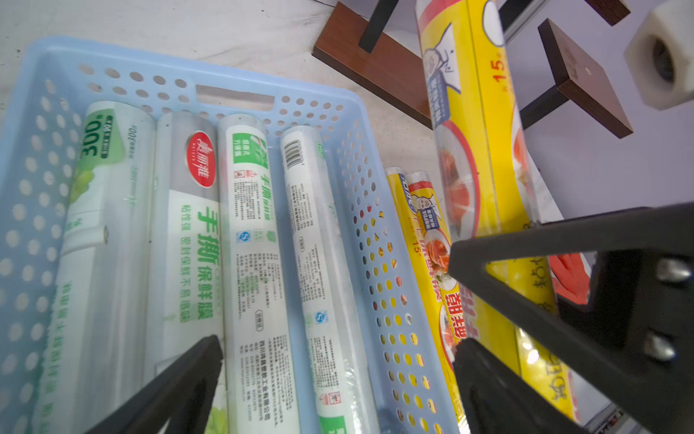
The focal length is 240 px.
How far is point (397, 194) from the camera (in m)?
0.301
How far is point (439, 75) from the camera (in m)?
0.136
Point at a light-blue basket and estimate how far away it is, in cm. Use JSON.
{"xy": [73, 73], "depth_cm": 17.8}
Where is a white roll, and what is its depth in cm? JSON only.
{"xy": [345, 404], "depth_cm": 18.4}
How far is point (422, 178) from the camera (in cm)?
32.9
